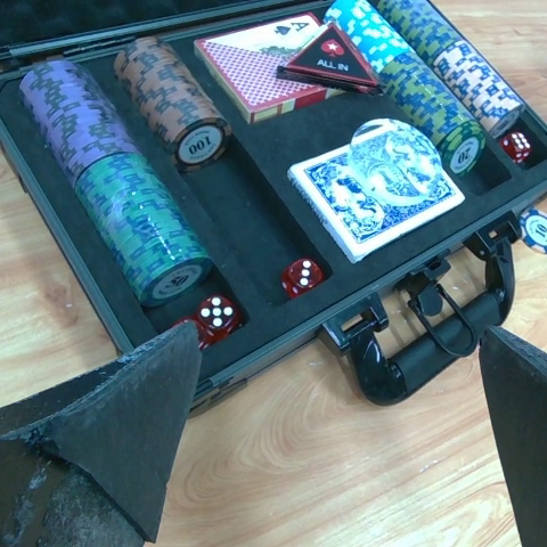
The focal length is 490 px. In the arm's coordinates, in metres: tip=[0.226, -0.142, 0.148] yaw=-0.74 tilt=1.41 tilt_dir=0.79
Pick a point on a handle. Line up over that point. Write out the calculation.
Handle: pixel (433, 342)
Where the gripper would land: (276, 432)
Error right in the picture: about 0.087 m
Error up in the picture: about 0.052 m
Picture right, in the arm's axes = (cos(yaw), sin(yaw)) = (cos(-0.74), sin(-0.74)) = (0.738, -0.674)
Picture up, in the arm's axes = (-sin(yaw), cos(yaw)) = (0.674, 0.738)
Move = error right * picture right + error up * picture up = 0.087 * (0.738, -0.674) + 0.052 * (0.674, 0.738) = (0.099, -0.020) m
Target = tip + move = (0.226, -0.142) + (0.099, -0.020) = (0.325, -0.162) m
Length of the move = sqrt(0.099^2 + (-0.020)^2) = 0.101 m
Lined up before the move (within 0.02 m)? 0.101 >= 0.02, so no
